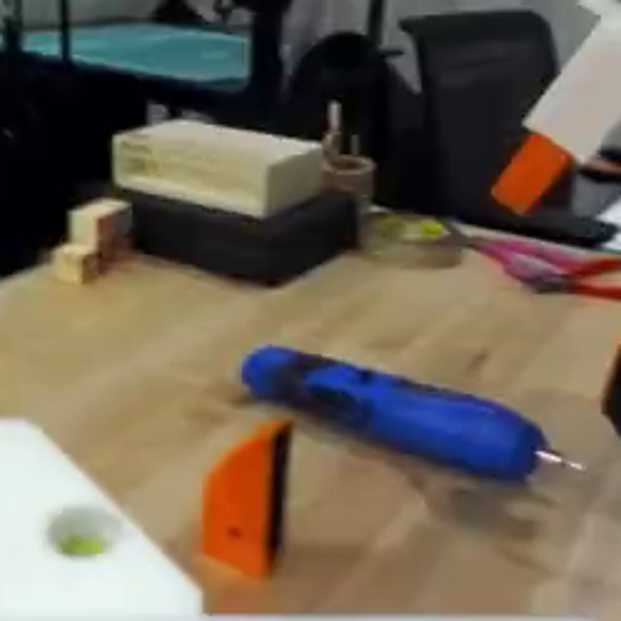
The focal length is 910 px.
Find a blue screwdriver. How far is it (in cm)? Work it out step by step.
Location: (455, 430)
Edges: (241, 369), (580, 466)
Apparent size = sqrt((580 - 241)^2 + (466 - 369)^2) = 353 px
Real size ≈ 22.7 cm
Depth = focal length * real size / apparent size = 910 * 22.7 / 353 = 58.5 cm
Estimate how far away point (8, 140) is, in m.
2.249
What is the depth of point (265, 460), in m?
0.451
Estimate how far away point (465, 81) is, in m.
1.645
